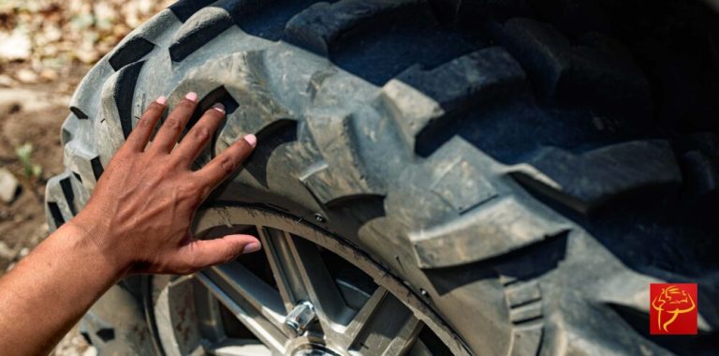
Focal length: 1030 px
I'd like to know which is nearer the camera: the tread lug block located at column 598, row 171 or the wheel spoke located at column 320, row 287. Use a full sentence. Between the tread lug block located at column 598, row 171 and the wheel spoke located at column 320, row 287, the one more in the foreground is the tread lug block.
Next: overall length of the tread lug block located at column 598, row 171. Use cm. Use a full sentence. The overall length of the tread lug block located at column 598, row 171 works out to 12.5 cm.
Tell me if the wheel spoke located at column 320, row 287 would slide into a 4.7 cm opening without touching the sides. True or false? True.
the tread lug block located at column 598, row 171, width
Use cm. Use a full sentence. The estimated width of the tread lug block located at column 598, row 171 is 4.0 cm.
